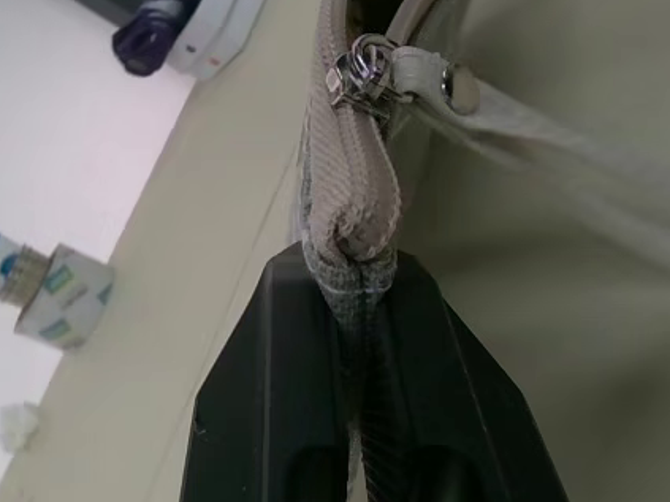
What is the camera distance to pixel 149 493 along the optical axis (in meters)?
0.285

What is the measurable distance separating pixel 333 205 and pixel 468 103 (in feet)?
0.119

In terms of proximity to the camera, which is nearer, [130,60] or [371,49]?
[371,49]

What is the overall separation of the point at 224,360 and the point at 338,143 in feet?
0.103

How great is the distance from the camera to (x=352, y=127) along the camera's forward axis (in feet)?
0.269

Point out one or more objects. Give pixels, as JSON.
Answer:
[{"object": "grey strap", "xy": [593, 165]}]

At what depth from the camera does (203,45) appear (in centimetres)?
56.0

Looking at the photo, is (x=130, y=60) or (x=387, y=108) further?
(x=130, y=60)

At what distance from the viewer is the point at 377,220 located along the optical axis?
75 millimetres

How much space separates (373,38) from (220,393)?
0.053m

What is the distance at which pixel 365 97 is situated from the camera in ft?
0.281

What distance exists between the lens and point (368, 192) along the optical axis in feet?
0.246

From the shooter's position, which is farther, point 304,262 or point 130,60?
point 130,60

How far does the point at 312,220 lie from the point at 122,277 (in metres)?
0.508

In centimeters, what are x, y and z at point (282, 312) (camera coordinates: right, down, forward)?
(-0.6, 0.7, 7.1)

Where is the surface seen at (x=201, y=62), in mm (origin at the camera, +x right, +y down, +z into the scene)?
(-129, -183, 585)

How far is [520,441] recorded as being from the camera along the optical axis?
0.066 m

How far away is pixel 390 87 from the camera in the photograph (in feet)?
0.288
